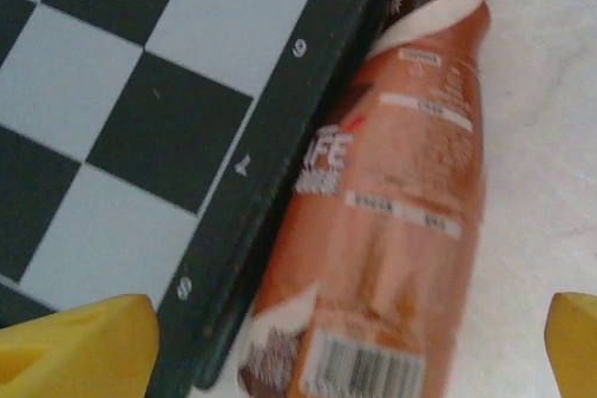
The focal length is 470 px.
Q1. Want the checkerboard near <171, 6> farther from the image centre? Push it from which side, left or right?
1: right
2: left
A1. 1

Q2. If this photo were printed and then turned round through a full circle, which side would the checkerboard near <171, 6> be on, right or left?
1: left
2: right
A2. 1

